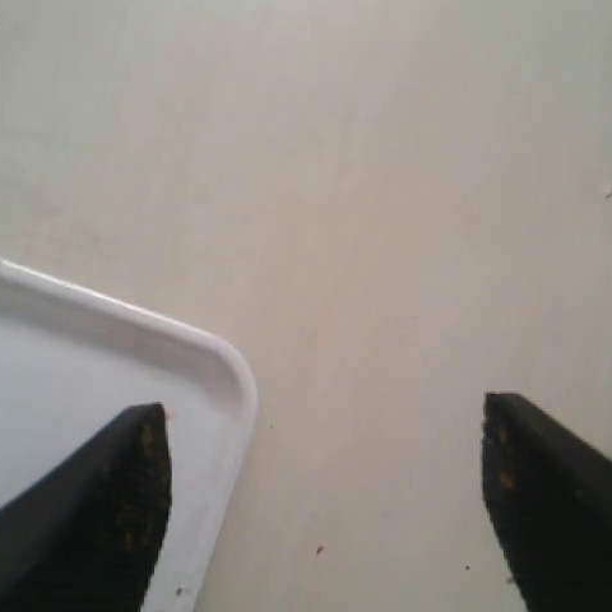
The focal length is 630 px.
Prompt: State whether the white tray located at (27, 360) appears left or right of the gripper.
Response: left

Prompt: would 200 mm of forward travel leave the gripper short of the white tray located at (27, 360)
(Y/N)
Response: N

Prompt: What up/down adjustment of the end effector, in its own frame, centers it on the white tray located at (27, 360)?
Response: down by 43 mm

